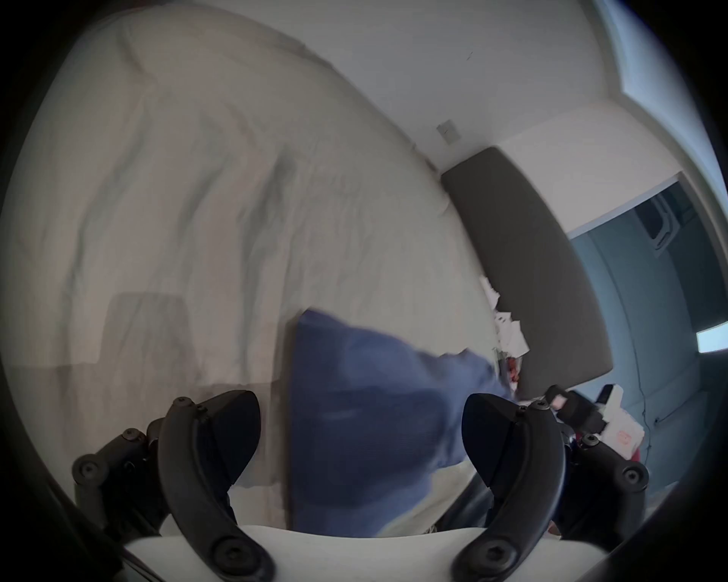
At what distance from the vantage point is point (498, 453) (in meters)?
0.05

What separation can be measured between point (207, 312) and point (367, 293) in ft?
0.45

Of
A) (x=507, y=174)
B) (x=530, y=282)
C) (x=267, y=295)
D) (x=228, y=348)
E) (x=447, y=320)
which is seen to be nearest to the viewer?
(x=228, y=348)

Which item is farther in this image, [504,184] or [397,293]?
[504,184]

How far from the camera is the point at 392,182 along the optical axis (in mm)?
377

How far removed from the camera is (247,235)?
0.13 meters

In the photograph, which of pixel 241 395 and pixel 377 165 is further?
pixel 377 165

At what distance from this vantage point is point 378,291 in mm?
214

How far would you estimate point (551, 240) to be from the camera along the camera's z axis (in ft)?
2.43

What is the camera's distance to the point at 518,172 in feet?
2.98

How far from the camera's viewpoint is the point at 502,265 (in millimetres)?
915

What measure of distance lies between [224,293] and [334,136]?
0.29 meters

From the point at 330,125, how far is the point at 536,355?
1.05 metres

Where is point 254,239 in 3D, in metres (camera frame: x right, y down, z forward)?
(-0.074, -0.036, 0.131)

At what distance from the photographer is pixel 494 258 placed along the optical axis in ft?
3.13

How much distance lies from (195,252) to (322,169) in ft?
0.57

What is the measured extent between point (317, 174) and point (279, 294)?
0.15m

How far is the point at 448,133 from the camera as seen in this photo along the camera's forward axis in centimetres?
108.1

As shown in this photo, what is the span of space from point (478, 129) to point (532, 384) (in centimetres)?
149.8

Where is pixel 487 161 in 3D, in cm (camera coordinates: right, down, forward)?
(78.7, -83.9, 107.0)

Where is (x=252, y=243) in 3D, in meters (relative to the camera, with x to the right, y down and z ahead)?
(-0.074, -0.032, 0.128)

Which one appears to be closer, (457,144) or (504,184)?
(504,184)

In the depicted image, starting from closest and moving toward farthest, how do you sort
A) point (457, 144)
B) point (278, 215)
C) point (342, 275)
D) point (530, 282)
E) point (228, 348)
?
point (228, 348), point (278, 215), point (342, 275), point (530, 282), point (457, 144)
